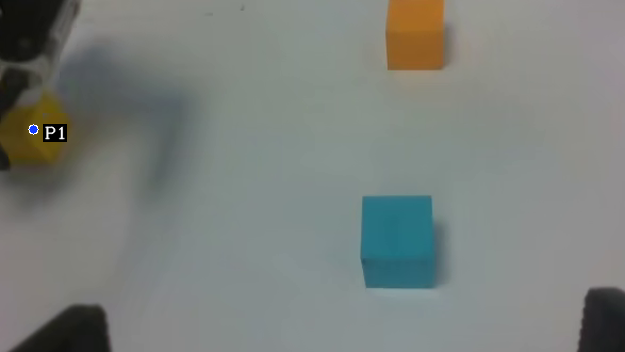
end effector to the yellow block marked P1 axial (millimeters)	325
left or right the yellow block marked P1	left
